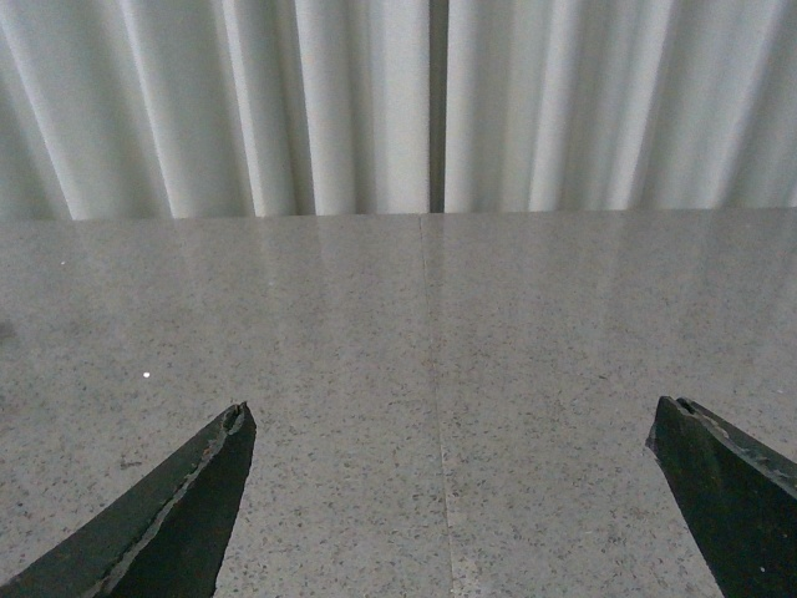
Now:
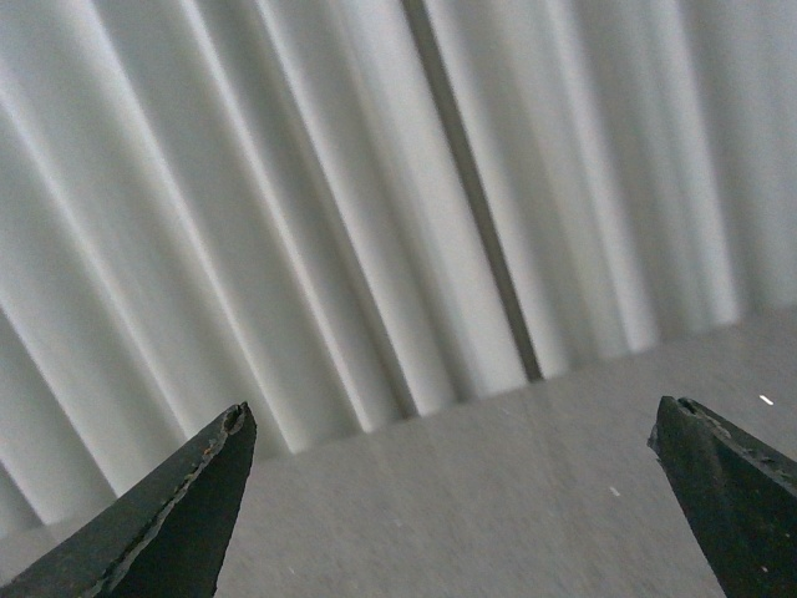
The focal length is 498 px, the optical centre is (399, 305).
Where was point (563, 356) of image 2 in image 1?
[468, 197]
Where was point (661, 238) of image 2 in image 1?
[592, 109]
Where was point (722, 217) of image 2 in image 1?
[650, 105]
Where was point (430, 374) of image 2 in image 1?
[337, 177]
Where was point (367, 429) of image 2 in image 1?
[260, 214]
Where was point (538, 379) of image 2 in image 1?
[439, 211]
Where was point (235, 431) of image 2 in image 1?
on the gripper
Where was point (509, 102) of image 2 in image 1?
out of view
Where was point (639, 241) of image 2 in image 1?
[573, 103]
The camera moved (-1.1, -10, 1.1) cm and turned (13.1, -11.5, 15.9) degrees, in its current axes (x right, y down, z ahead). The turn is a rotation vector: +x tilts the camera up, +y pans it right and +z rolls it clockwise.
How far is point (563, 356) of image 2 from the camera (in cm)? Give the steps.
Match in image 1: (468, 197)
Lens distortion: small
Without the rotation = (468, 197) rotated by (-13.1, 11.5, -15.9) degrees = (552, 280)
Disparity in y = 280 − 356 = -76 px
Pixels from centre = 280 − 305 = -25 px
Depth = (focal length × move down − pixels from centre × move ahead) ÷ disparity = (498 × (-10) − (-25) × 1.1) ÷ (-76) = (-4980 − (-27.5)) ÷ (-76) = -4952.5 ÷ (-76) = 65.2 cm
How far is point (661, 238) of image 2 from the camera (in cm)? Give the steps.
Match in image 1: (592, 109)
Lens distortion: small
Without the rotation = (592, 109) rotated by (-13.1, 11.5, -15.9) degrees = (648, 160)
Disparity in y = 160 − 238 = -78 px
Pixels from centre = 160 − 305 = -145 px
Depth = (focal length × move down − pixels from centre × move ahead) ÷ disparity = (498 × (-10) − (-145) × 1.1) ÷ (-78) = (-4980 − (-159.5)) ÷ (-78) = -4820.5 ÷ (-78) = 61.8 cm
